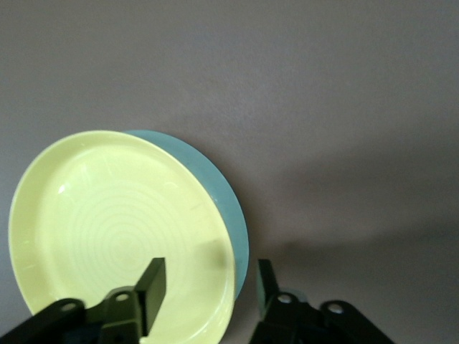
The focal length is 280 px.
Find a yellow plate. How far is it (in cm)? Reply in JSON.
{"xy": [107, 222], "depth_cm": 22.4}
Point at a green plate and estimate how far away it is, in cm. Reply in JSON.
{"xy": [226, 201], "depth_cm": 20.0}
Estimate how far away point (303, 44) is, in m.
0.186
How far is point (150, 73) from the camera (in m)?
0.219
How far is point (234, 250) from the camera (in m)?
0.193
